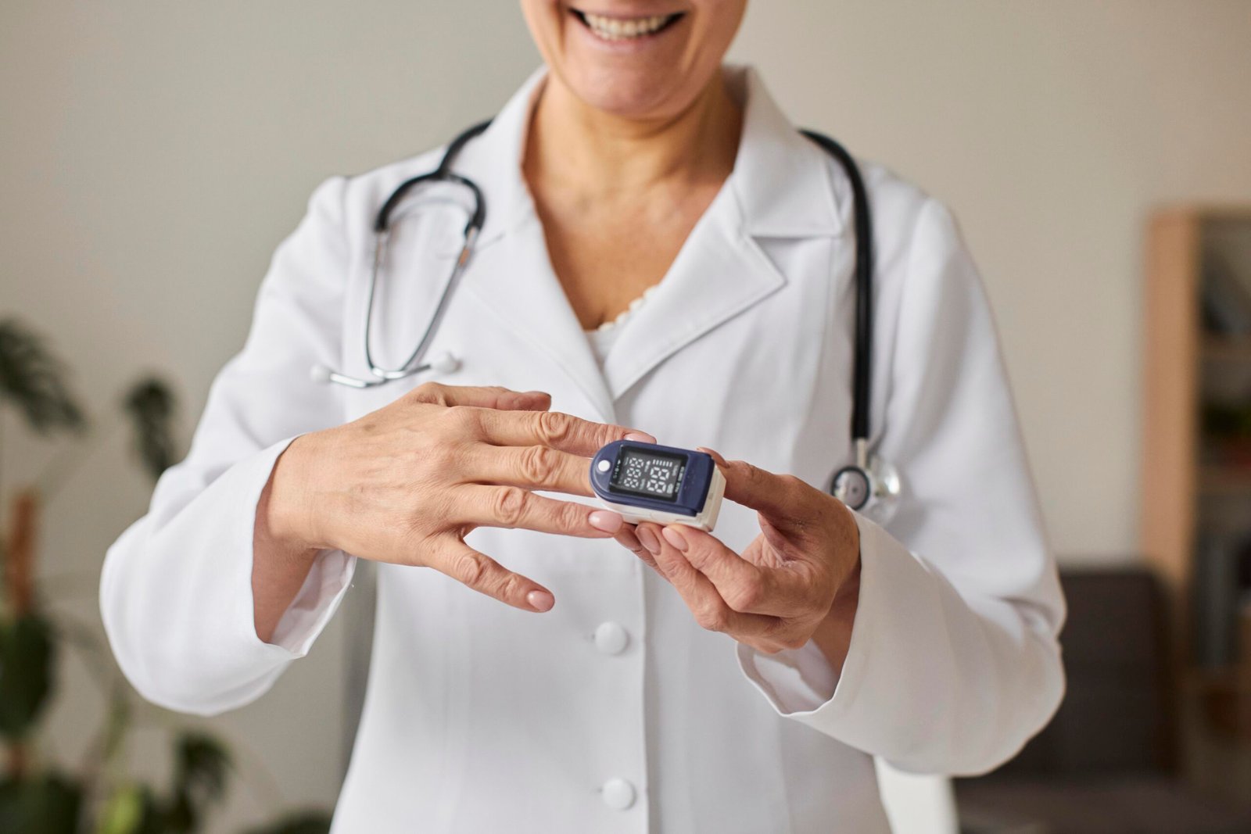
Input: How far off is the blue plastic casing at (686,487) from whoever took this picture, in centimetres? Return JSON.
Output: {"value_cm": 73.0}
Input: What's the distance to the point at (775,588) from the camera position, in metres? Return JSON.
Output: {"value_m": 0.738}
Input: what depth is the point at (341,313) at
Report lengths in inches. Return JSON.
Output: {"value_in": 37.9}
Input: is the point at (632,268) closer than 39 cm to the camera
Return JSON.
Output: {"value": false}
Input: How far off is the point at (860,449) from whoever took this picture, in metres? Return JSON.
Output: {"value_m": 0.912}
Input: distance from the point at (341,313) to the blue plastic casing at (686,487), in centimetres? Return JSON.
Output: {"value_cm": 31.3}
